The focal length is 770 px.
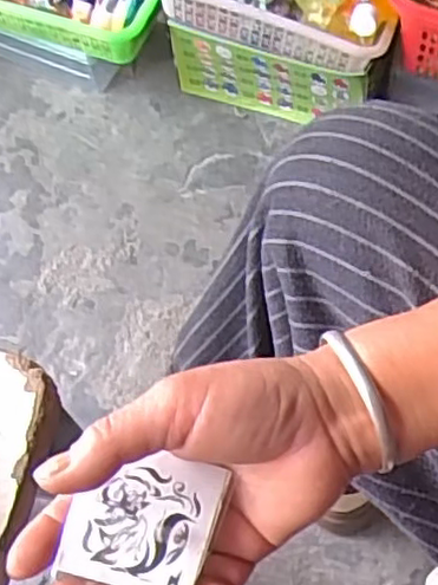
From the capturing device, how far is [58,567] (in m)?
0.301

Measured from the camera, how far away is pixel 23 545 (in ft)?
0.985

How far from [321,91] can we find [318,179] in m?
0.572

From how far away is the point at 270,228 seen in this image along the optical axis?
1.312ft

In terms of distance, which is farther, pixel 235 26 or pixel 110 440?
pixel 235 26

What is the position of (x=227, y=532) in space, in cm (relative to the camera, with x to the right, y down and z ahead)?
(0.3, 10.0, 31.3)

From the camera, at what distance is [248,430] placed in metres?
0.285

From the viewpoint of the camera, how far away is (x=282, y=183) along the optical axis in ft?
1.301

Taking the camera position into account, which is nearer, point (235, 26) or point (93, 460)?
point (93, 460)

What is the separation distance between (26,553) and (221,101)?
793 millimetres

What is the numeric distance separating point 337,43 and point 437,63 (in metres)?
0.115

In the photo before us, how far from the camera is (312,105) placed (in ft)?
3.118

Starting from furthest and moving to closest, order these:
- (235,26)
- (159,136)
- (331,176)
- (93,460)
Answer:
(159,136) > (235,26) > (331,176) > (93,460)

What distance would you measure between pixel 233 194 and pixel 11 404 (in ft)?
1.962

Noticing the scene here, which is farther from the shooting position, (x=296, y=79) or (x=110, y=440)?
(x=296, y=79)

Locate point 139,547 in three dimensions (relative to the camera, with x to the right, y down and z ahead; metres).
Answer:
(-0.032, 0.102, 0.303)

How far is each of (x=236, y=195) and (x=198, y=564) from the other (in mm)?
681

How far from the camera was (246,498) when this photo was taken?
313 millimetres

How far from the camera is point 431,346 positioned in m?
0.296

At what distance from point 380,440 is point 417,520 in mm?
137

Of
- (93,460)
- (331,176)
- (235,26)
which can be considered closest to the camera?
(93,460)

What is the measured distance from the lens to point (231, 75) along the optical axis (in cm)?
96.0

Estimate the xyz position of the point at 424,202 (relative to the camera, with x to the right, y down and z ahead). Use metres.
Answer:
(0.096, -0.041, 0.358)
